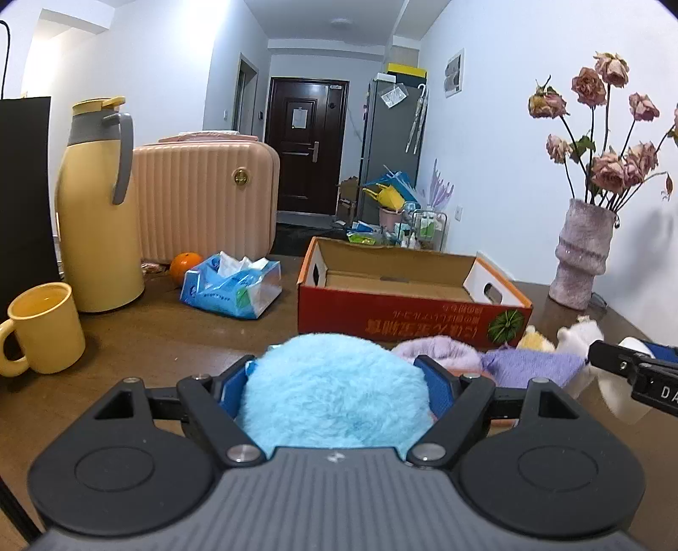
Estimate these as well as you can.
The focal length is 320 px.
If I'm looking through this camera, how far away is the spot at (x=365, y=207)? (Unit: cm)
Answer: 307 cm
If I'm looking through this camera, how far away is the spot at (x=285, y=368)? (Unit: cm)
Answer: 11 cm
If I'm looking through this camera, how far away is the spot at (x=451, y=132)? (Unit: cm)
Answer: 202 cm
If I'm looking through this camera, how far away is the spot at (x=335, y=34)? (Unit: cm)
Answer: 329 cm
